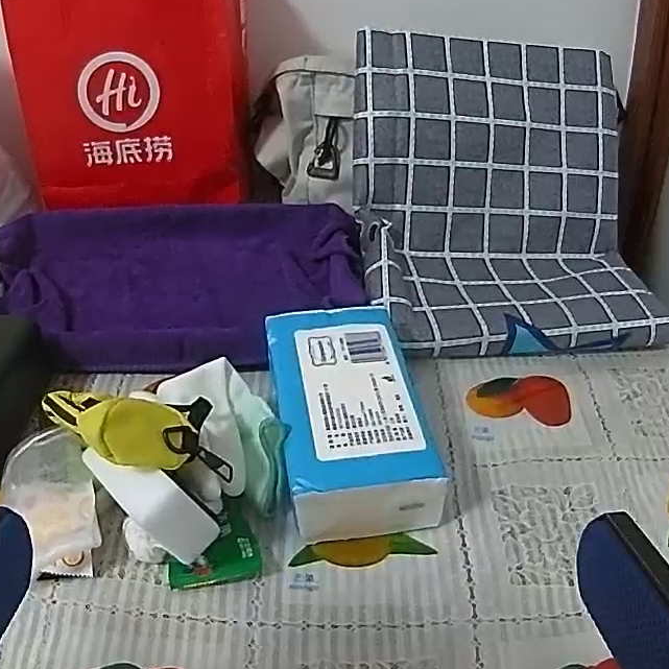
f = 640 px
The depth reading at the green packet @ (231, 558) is 358 millimeters.
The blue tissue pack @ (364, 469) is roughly 81 millimeters across.
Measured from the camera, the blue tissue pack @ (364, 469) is 352 millimeters away.
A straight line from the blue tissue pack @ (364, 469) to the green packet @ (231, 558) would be 95 millimeters long.
